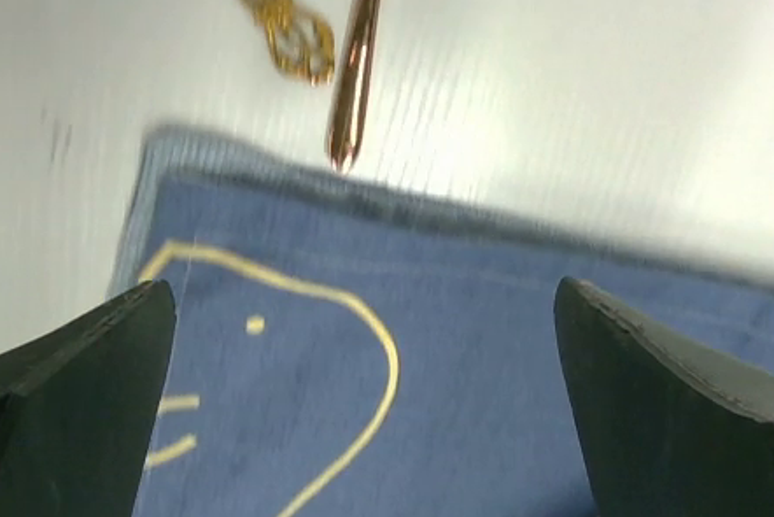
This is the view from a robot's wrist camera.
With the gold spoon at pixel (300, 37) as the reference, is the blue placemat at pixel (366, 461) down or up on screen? down
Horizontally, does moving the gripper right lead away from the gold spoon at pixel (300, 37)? yes
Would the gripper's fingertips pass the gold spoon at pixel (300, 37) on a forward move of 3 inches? no
